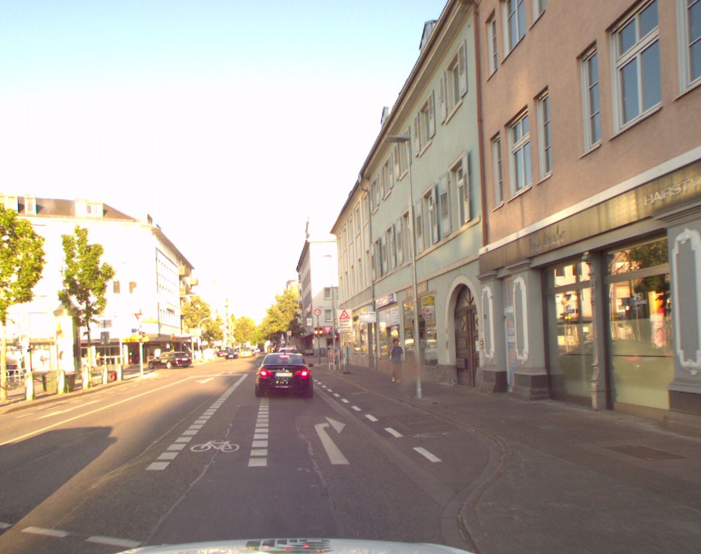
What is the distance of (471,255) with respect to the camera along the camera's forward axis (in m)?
16.0

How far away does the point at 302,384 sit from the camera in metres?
15.4

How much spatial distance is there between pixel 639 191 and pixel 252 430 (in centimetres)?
769

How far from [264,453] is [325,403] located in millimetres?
7619

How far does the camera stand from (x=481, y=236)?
1528 centimetres

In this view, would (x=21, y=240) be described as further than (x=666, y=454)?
Yes

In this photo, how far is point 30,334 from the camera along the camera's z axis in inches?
1996

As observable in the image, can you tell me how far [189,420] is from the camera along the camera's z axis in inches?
429

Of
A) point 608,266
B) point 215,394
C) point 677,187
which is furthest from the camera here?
point 215,394

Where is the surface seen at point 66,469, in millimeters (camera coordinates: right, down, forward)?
(-3875, 2560, 6302)

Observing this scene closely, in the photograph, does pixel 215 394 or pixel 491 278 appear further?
pixel 215 394

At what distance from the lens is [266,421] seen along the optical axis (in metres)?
11.0

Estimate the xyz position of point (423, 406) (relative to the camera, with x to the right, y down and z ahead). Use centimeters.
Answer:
(160, 299, 1203)

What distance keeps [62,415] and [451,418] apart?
10.5 meters

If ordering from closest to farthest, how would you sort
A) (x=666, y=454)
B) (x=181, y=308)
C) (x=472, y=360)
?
(x=666, y=454) → (x=472, y=360) → (x=181, y=308)

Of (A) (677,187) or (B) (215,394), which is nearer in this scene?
(A) (677,187)

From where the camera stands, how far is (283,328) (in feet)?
245

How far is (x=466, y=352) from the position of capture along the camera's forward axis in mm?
17430

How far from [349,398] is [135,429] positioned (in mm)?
7484

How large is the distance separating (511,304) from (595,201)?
13.6ft

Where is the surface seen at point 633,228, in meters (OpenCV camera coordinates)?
(4.55, -0.72, 9.44)

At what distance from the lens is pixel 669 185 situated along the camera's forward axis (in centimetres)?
859

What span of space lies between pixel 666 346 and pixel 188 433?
8065 millimetres
